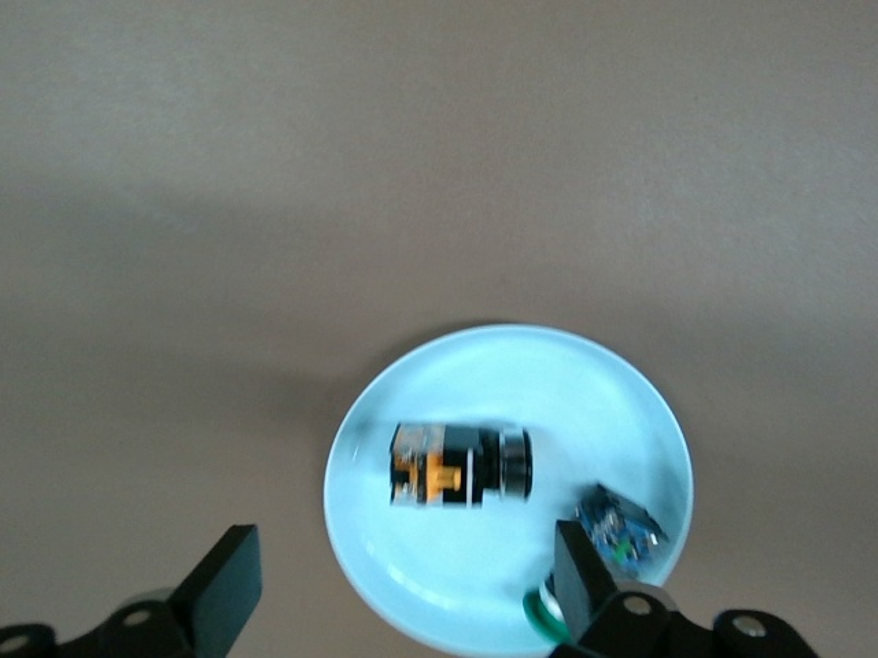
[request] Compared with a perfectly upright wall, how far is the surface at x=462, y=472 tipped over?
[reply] ~80 degrees.
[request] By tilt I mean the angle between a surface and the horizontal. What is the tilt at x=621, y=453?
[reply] ~3 degrees.
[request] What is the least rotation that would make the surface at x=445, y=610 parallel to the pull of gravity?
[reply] ~59 degrees.
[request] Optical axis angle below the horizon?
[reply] ~78 degrees.
